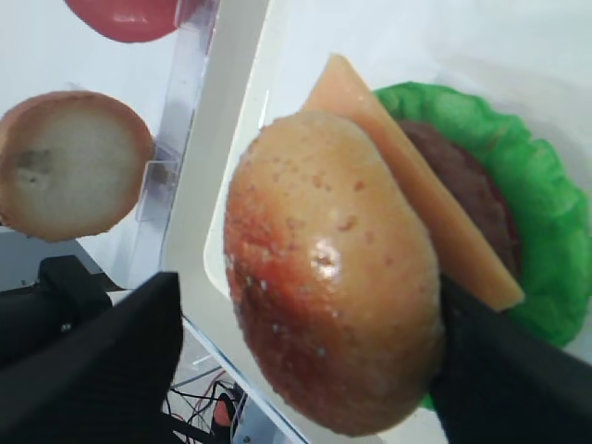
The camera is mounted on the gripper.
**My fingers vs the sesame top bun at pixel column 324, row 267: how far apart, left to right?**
right: 0.005m

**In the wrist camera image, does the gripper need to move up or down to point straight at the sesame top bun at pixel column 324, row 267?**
up

